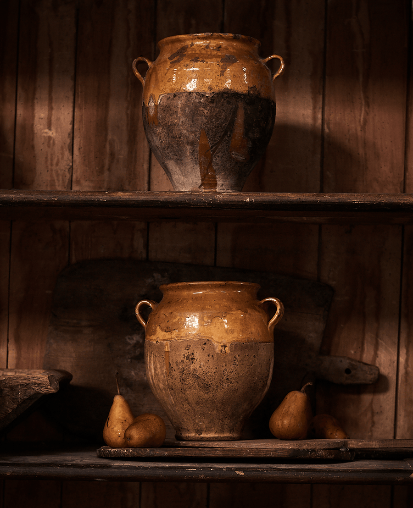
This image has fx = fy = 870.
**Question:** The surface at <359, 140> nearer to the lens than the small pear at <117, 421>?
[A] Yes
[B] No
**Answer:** [B]

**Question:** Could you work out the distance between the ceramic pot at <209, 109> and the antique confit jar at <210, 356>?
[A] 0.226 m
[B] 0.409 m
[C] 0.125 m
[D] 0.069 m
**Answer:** [B]

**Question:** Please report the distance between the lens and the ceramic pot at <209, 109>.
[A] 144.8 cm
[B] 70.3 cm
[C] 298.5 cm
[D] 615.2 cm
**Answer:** [A]

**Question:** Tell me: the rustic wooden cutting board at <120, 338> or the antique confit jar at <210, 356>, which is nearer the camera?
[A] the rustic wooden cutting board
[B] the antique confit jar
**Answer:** [B]

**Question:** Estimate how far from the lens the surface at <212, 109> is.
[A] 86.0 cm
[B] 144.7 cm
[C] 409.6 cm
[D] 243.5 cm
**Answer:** [B]

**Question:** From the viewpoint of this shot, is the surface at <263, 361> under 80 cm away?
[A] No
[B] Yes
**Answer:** [A]

